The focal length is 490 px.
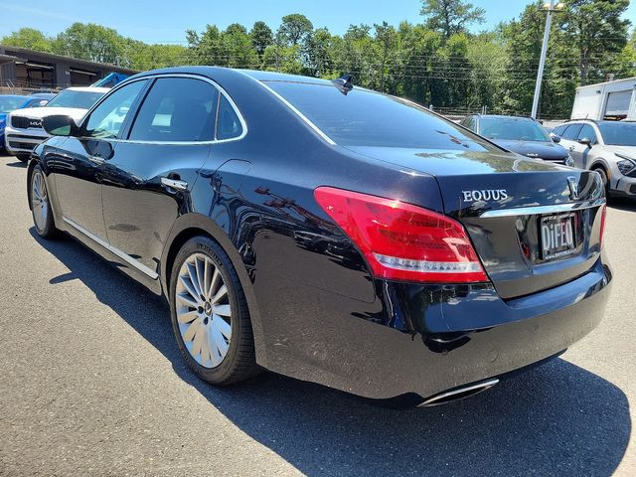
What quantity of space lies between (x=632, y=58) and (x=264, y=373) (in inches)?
3098

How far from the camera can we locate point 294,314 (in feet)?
6.75

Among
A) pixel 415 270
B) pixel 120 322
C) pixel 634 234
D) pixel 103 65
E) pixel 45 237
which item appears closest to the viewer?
pixel 415 270

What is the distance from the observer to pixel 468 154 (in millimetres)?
2383

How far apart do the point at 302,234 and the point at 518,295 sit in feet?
2.94

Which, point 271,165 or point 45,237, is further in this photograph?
point 45,237

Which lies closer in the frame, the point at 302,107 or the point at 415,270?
the point at 415,270

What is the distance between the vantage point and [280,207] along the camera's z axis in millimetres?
2092

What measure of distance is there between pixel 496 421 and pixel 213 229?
5.53ft

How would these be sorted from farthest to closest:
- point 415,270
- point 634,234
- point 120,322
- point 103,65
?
point 103,65 > point 634,234 > point 120,322 > point 415,270

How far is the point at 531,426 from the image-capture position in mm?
2406

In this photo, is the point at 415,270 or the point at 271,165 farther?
the point at 271,165

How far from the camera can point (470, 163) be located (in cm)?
214

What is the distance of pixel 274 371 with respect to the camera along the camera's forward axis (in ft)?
7.28

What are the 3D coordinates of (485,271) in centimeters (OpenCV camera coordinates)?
(63, 13, 186)

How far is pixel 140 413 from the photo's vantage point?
2.37 metres

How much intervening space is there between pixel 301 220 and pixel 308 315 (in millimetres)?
388

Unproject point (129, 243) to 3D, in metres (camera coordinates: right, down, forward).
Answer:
(-1.24, 0.04, 3.25)

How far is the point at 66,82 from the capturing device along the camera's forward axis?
54375 mm

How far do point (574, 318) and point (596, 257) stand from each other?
18.6 inches

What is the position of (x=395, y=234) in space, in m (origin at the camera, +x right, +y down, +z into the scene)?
(0.28, -0.02, 1.78)

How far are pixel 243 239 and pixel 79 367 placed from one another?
1.33m

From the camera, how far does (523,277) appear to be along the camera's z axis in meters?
1.98
